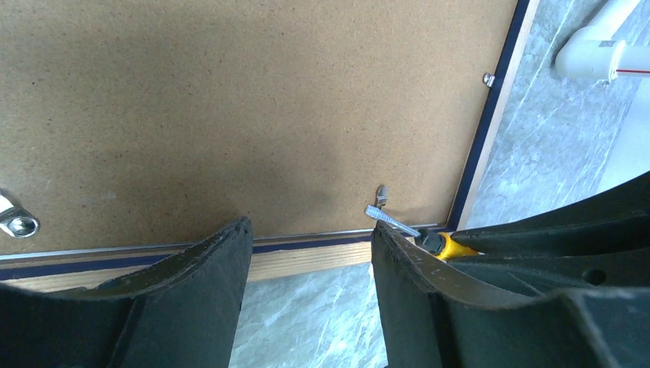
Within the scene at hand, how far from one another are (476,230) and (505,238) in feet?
0.061

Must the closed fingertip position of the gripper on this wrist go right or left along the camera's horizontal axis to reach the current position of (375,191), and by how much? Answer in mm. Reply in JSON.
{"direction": "right", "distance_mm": 39}

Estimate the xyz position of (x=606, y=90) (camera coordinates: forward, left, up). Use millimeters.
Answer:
(460, -398, 135)

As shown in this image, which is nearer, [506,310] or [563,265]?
[506,310]

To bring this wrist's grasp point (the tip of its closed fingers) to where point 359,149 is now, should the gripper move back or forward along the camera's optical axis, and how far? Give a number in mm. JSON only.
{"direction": "forward", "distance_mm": 39}

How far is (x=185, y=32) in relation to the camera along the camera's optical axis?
0.390 ft

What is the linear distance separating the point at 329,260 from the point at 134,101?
0.427ft

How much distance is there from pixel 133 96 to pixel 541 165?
428 mm

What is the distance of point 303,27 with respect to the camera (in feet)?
0.470

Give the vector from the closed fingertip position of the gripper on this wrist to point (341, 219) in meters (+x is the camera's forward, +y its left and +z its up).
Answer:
(0.049, -0.017, -0.003)

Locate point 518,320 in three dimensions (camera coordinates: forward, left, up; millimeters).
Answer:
(42, -25, -17)

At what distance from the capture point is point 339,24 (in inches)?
6.00

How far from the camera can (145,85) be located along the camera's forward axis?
117 mm

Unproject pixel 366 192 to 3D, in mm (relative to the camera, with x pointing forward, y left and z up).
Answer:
(203, -26, -4)

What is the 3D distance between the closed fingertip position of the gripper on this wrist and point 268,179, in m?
0.031

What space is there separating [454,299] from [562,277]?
0.497 feet

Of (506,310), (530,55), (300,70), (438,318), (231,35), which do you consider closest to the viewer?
(506,310)

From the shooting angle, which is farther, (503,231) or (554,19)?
(554,19)

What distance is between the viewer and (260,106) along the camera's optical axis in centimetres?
14.5

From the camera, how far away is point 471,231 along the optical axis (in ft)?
0.726

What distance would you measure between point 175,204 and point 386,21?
0.135 m

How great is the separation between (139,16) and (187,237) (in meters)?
0.088

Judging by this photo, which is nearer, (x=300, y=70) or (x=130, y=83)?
(x=130, y=83)

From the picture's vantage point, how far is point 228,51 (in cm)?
12.9

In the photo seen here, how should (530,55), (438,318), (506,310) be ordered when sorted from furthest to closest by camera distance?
(530,55) → (438,318) → (506,310)

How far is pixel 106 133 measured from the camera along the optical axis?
0.380ft

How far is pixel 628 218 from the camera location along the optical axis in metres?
0.163
